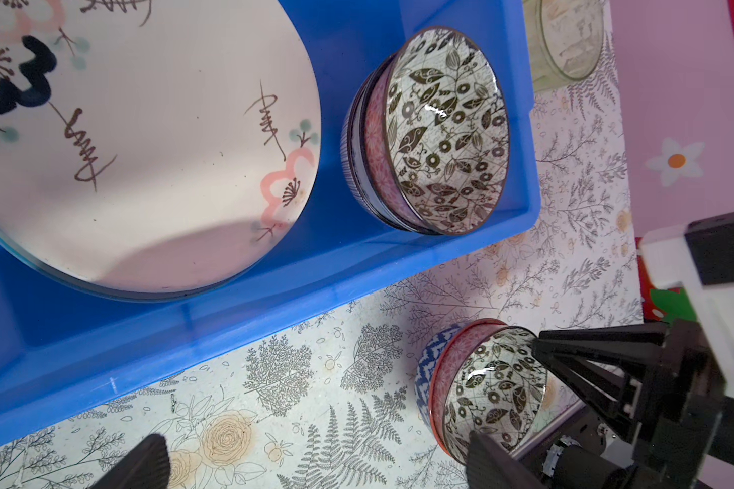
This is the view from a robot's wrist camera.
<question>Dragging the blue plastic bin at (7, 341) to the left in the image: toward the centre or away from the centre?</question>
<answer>Away from the centre.</answer>
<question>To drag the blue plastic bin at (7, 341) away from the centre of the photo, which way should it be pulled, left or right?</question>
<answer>Left.</answer>
